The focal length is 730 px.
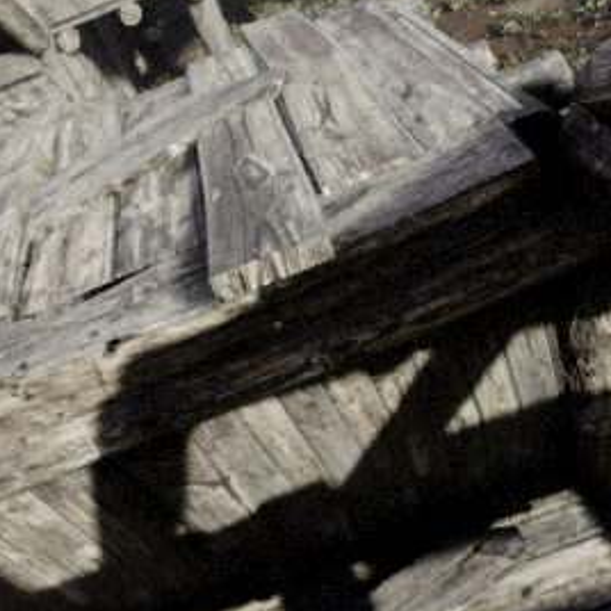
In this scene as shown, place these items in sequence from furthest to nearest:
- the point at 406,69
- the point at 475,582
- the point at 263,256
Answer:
the point at 475,582 → the point at 406,69 → the point at 263,256

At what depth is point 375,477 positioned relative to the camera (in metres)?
4.69

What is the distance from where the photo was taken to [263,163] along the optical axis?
346 cm

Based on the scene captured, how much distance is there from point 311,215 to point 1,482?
201cm

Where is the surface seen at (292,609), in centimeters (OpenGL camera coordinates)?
(-11, -211, -523)

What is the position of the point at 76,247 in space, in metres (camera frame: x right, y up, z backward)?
(-1.18, 0.30, -3.65)

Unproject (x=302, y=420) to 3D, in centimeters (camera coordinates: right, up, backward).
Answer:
(-3, -62, -404)

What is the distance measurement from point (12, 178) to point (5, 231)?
867 millimetres

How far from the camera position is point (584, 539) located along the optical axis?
5028 millimetres

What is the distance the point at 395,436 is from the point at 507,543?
1.13m

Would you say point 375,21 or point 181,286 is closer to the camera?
point 181,286

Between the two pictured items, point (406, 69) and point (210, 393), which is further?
point (406, 69)

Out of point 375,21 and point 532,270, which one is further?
point 375,21

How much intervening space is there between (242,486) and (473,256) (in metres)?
2.00

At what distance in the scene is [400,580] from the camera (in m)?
5.01

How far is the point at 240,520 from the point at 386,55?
2907mm

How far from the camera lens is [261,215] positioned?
3.01 m

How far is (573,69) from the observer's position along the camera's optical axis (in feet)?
30.6

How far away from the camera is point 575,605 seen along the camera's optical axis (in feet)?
15.7

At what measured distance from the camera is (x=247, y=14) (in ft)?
49.9

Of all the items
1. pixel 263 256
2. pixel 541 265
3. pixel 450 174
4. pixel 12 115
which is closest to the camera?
pixel 263 256

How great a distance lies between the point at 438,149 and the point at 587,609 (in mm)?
3187

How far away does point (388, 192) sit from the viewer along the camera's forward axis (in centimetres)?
314
